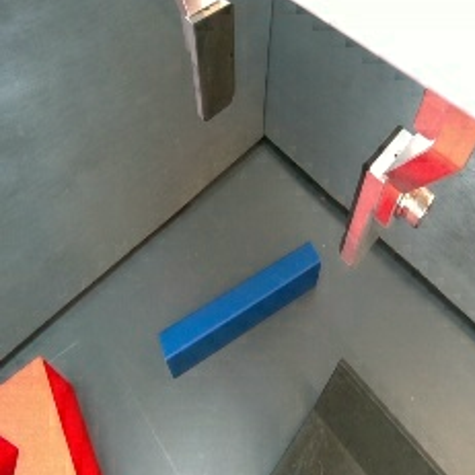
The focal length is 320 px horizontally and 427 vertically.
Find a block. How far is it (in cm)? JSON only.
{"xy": [200, 336], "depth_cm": 26.3}
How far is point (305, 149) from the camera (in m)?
0.38
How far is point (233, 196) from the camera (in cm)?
37.5
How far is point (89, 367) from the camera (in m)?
0.28
